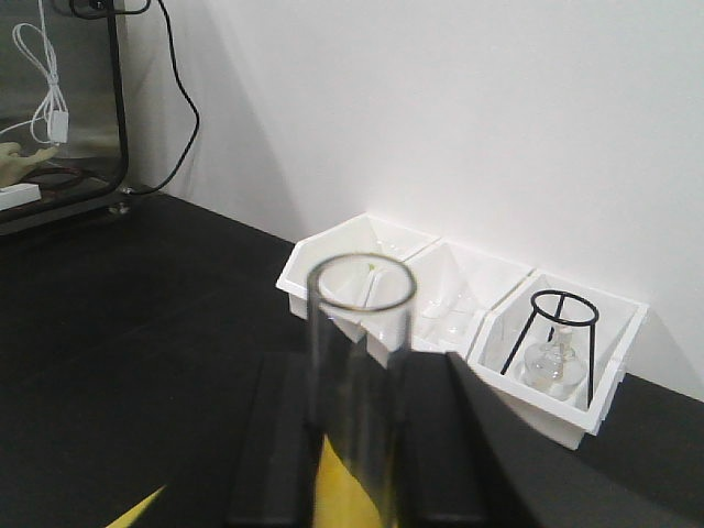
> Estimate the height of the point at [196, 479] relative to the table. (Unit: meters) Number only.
0.409
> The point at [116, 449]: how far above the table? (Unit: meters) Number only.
0.000
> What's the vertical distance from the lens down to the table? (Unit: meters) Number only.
0.473
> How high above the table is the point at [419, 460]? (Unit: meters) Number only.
0.410
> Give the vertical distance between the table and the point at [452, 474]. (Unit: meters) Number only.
0.410
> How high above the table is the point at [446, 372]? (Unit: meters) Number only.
0.409
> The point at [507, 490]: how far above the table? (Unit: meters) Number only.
0.416
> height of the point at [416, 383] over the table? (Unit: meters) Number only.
0.410
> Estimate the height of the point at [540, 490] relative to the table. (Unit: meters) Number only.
0.418
